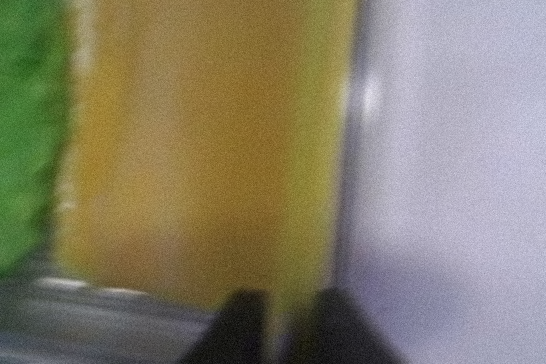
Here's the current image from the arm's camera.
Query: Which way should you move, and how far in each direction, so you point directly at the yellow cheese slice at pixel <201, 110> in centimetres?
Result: 2.0 left; 2.9 up
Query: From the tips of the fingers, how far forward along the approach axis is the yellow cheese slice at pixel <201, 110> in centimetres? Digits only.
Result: 5.2
